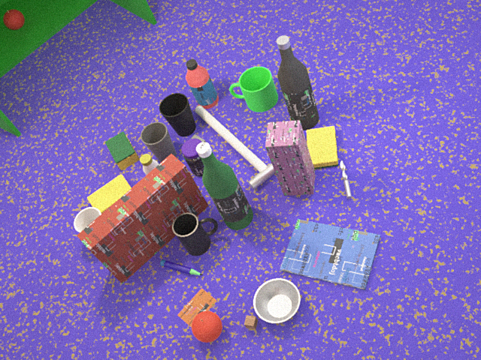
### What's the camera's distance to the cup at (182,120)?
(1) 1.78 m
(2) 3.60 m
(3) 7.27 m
(1) 1.78 m

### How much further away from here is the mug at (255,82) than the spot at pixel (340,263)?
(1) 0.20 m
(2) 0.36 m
(2) 0.36 m

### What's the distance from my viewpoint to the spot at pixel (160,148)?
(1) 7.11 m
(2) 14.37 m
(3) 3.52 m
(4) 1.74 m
(4) 1.74 m

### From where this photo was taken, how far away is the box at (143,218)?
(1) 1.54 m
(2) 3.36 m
(1) 1.54 m

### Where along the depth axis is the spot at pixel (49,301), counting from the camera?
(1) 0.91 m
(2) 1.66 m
(2) 1.66 m

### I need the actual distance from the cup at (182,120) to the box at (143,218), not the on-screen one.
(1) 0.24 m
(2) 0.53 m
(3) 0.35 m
(3) 0.35 m

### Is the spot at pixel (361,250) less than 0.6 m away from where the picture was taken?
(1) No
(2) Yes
(1) No

